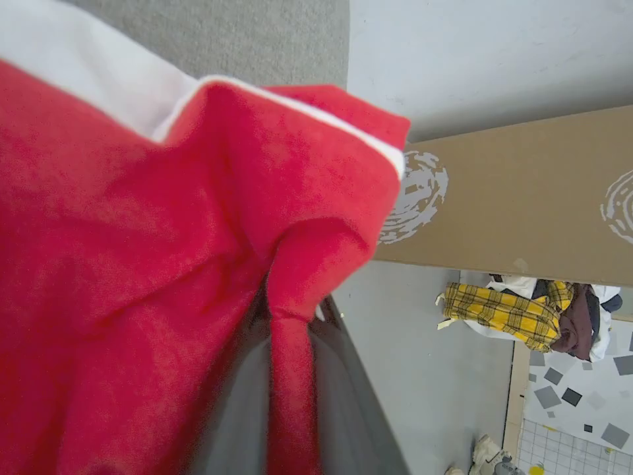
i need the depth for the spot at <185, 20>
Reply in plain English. Its depth is about 4.9 inches.
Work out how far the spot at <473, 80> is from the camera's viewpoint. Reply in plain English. Approximately 17.2 inches.
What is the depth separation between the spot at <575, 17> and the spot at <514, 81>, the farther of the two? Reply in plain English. Close to 3.7 inches.
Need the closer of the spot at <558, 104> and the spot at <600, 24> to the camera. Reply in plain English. Going with the spot at <600, 24>.
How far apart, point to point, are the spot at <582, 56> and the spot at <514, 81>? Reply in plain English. I'd say 2.7 inches.
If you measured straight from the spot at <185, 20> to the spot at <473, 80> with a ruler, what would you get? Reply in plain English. It's about 16.4 inches.
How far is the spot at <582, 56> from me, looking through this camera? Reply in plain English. Its depth is about 14.8 inches.
